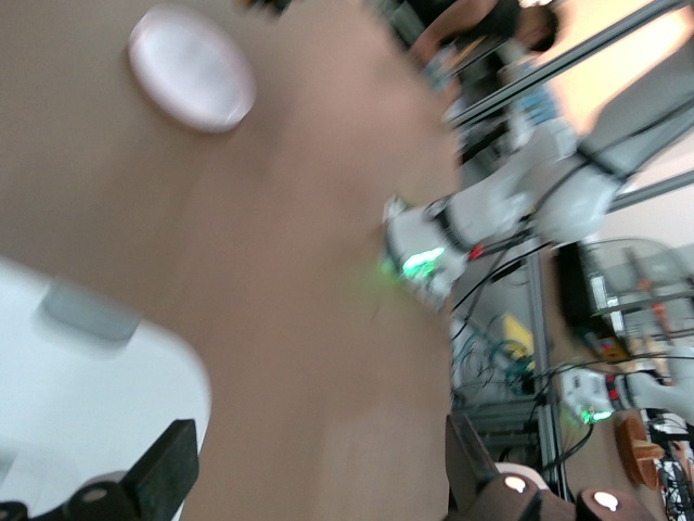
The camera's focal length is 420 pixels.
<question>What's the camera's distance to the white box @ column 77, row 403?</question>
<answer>around 11.6 in</answer>
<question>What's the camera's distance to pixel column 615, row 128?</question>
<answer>around 26.0 in</answer>
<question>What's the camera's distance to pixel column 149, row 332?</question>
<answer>around 13.6 in</answer>
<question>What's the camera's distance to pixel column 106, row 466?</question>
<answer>around 11.7 in</answer>
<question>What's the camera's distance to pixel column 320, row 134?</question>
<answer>around 34.8 in</answer>
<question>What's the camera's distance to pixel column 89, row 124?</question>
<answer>around 20.4 in</answer>
